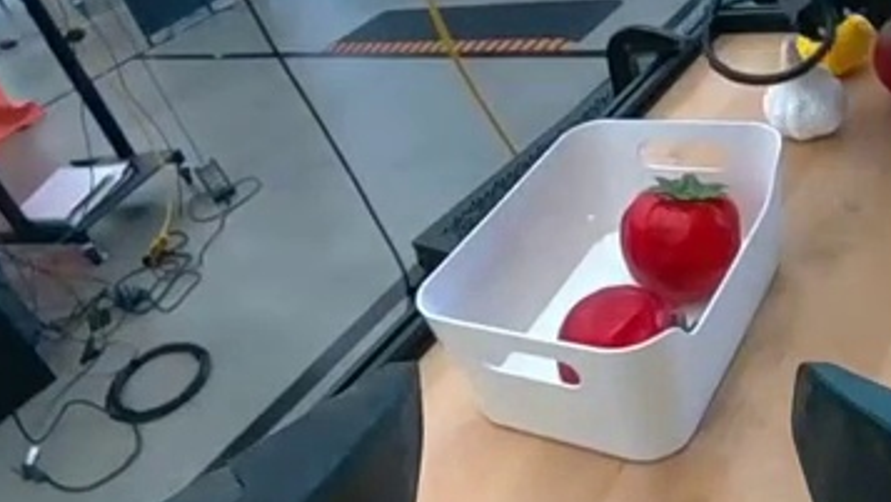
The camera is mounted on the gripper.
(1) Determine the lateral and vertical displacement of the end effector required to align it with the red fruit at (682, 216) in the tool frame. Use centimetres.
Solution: right 6.3, then down 5.8
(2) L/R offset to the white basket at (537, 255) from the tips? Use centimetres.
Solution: left 1.0
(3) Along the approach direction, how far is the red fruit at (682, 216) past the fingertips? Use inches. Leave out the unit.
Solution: 11.7
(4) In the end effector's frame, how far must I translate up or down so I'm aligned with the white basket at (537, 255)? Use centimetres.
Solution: down 10.3
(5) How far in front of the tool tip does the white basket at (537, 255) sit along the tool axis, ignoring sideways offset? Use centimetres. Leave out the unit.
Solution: 37.0
